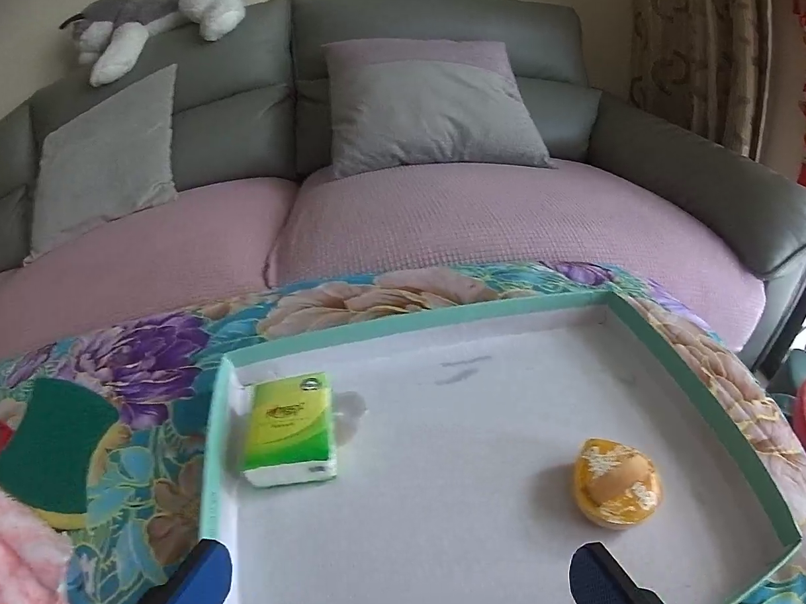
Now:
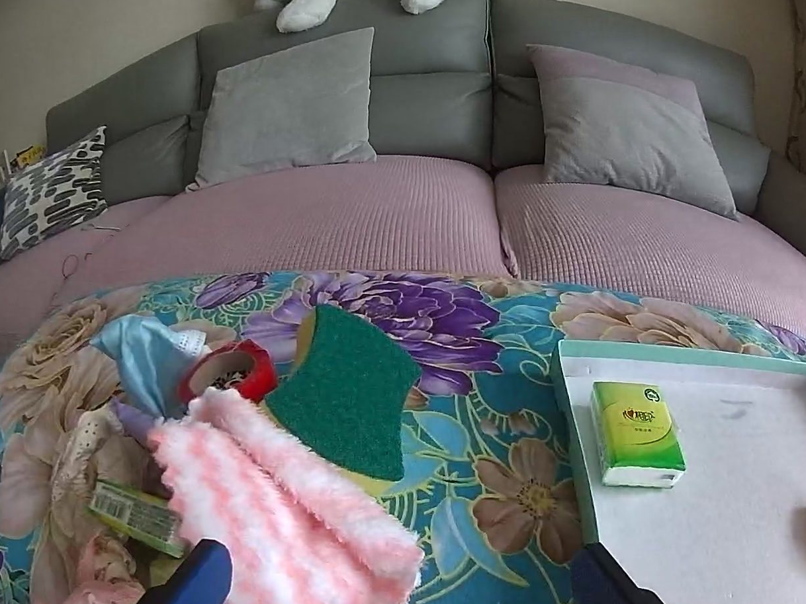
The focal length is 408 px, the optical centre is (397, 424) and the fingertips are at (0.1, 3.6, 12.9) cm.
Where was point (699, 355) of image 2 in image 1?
[411, 321]
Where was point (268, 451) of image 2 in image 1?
out of view
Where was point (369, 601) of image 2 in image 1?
out of view
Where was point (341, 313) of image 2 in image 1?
[55, 381]
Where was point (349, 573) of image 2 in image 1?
[34, 587]
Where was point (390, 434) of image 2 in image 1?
[74, 475]
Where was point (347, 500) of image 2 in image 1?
[25, 533]
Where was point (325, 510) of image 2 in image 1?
[14, 542]
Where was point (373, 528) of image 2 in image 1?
[37, 552]
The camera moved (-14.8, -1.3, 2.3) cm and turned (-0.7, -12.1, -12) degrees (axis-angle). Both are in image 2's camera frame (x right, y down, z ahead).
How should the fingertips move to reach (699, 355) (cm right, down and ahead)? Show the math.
In image 1: (411, 321)
Lens distortion: too large to triangulate
Depth ≈ 23.0 cm
Right of the camera ≈ 21.6 cm
Down from the camera ≈ -4.9 cm
From the fingertips = (right, down, depth) − fingertips = (21.6, -4.9, 23.0) − (0.1, 3.6, 12.9) = (21.5, -8.5, 10.1) cm
Would the fingertips close on that exact spot? no
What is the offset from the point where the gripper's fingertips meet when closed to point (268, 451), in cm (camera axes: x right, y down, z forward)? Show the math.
In image 1: out of view, so can't triangulate
Depth ≈ 15.4 cm
Right of the camera ≈ -5.1 cm
Down from the camera ≈ 1.1 cm
From the fingertips = (right, down, depth) − fingertips = (-5.1, 1.1, 15.4) − (0.1, 3.6, 12.9) = (-5.2, -2.5, 2.5) cm
Would the fingertips close on that exact spot? no
